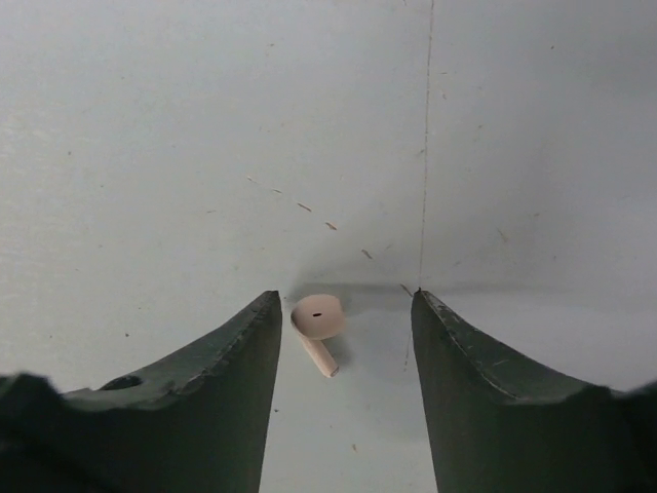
Q: Depth-wise, the spot at (404,95) or the spot at (487,443): which comes first?
[A] the spot at (404,95)
[B] the spot at (487,443)
A: B
Q: distance from camera to the loose earbud near (318,320)?
[A] 15.7 centimetres
[B] 32.8 centimetres
A: A
Q: i need the depth for the spot at (418,353)
[A] 28.7 centimetres
[B] 130.4 centimetres
[C] 61.2 centimetres
[D] 13.5 centimetres
A: D
Q: please estimate depth for the spot at (56,176)
[A] 14.9 centimetres
[B] 7.2 centimetres
[C] 30.7 centimetres
A: A
